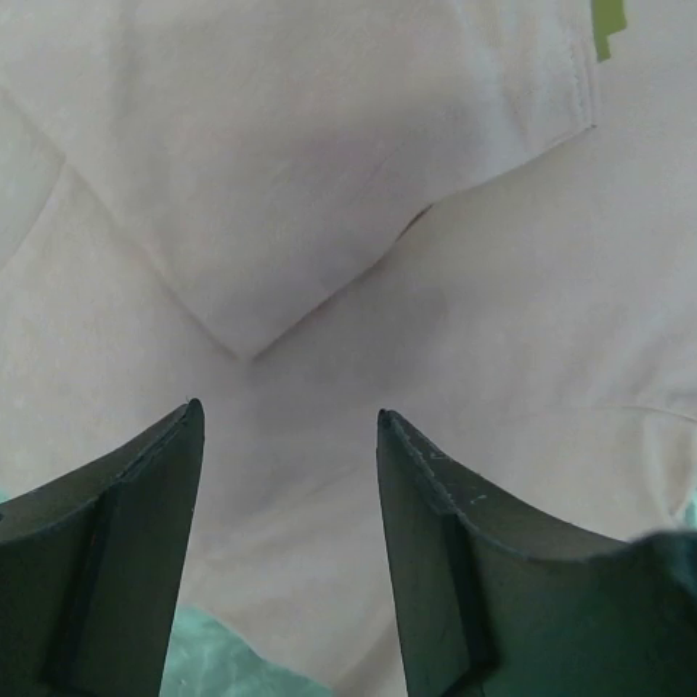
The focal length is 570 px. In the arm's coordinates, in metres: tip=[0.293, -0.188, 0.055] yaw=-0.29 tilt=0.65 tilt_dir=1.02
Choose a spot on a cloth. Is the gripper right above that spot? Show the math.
Cloth: at (569, 323)
Going straight down, the gripper lands at: (270, 373)
Error right in the image ≈ 0.108 m
Error up in the image ≈ 0.015 m
Image right, in the arm's axes = (cos(yaw), sin(yaw)) = (cos(-0.29), sin(-0.29)) = (0.958, -0.286)
Image up, in the arm's axes = (-sin(yaw), cos(yaw)) = (0.286, 0.958)
Move = error right × image right + error up × image up = 0.108 × (0.958, -0.286) + 0.015 × (0.286, 0.958) = (0.108, -0.017) m
Goal = tip + move = (0.293, -0.188) + (0.108, -0.017) = (0.401, -0.205) m
Length of the move = √(0.108² + (-0.017)²) = 0.109 m
Lined up (within 0.02 m)? 0.109 ≥ 0.02, so no
